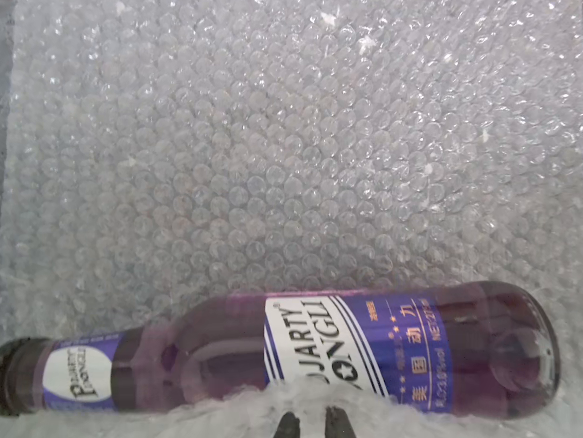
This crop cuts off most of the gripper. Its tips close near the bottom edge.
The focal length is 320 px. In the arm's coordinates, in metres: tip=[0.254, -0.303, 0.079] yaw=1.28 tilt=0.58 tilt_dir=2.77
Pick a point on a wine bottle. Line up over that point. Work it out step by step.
Wine bottle: at (351, 347)
Going straight down, the gripper lands at: (305, 378)
Error right in the image ≈ 0.013 m
Error up in the image ≈ 0.024 m
Image right, in the arm's axes = (cos(yaw), sin(yaw)) = (cos(1.28), sin(1.28)) = (0.287, 0.958)
Image up, in the arm's axes = (-sin(yaw), cos(yaw)) = (-0.958, 0.287)
Move = error right × image right + error up × image up = 0.013 × (0.287, 0.958) + 0.024 × (-0.958, 0.287) = (-0.019, 0.019) m
New position = tip + move = (0.254, -0.303) + (-0.019, 0.019) = (0.235, -0.284) m
Length of the move = √((-0.019)² + 0.019²) = 0.027 m
Lined up before the move (within 0.02 m)? 0.027 ≥ 0.02, so no
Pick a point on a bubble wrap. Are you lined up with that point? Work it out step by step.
Bubble wrap: at (279, 157)
Going straight down, the gripper lands at: (305, 378)
Error right in the image ≈ -0.014 m
Error up in the image ≈ 0.106 m
Image right, in the arm's axes = (cos(yaw), sin(yaw)) = (cos(1.28), sin(1.28)) = (0.287, 0.958)
Image up, in the arm's axes = (-sin(yaw), cos(yaw)) = (-0.958, 0.287)
Move = error right × image right + error up × image up = -0.014 × (0.287, 0.958) + 0.106 × (-0.958, 0.287) = (-0.106, 0.017) m
New position = tip + move = (0.254, -0.303) + (-0.106, 0.017) = (0.148, -0.286) m
Length of the move = √((-0.106)² + 0.017²) = 0.107 m
Lined up (within 0.02 m)? 0.107 ≥ 0.02, so no
